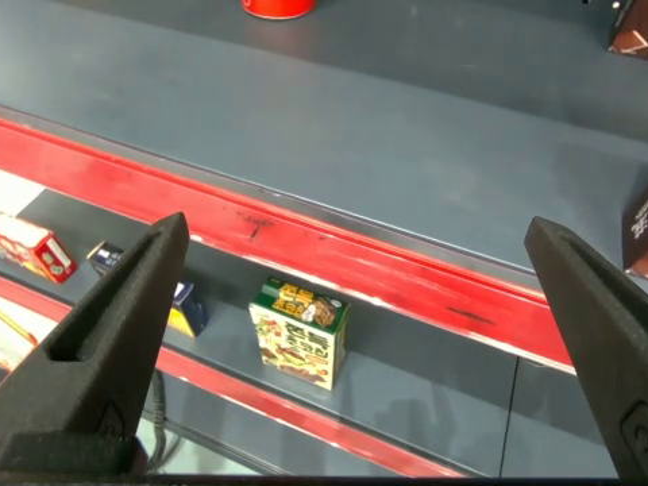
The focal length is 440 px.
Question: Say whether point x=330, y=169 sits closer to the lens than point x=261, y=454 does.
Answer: Yes.

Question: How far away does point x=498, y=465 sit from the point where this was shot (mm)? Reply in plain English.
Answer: Point x=498, y=465 sits 535 mm from the camera.

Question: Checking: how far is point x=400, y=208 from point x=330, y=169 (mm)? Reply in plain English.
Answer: The direct distance between point x=400, y=208 and point x=330, y=169 works out to 54 mm.

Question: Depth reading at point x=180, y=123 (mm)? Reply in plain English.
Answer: Judging by eye, point x=180, y=123 is 314 mm from the camera.

